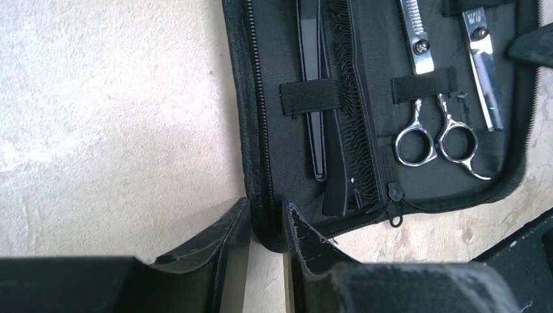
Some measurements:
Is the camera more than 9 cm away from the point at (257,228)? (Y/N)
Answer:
Y
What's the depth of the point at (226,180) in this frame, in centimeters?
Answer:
14.6 cm, roughly.
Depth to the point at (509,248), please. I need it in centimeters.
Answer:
It's roughly 25.0 cm from the lens.
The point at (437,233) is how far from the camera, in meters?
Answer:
Depth: 0.215 m.
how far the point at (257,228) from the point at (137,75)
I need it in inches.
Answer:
Roughly 3.7 in in a straight line.
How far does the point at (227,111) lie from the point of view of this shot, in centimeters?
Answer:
The camera is 14.5 cm from the point at (227,111).
